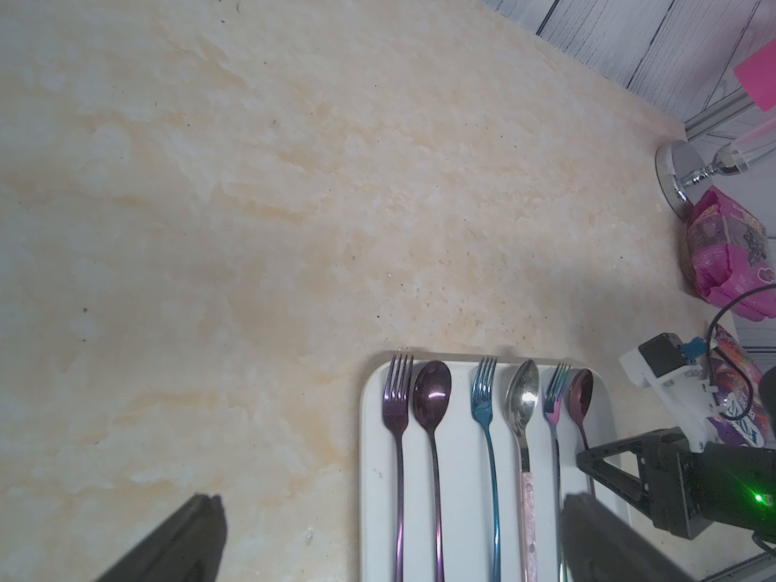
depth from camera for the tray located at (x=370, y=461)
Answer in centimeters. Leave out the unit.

26.9

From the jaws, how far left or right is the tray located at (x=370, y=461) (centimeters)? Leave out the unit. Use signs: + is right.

-0.3

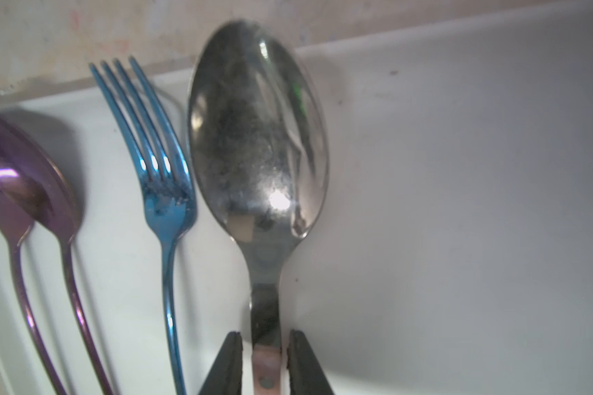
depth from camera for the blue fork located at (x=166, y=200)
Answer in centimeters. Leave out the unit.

8.2

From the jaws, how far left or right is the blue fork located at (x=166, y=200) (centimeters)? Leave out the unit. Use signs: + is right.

-3.7

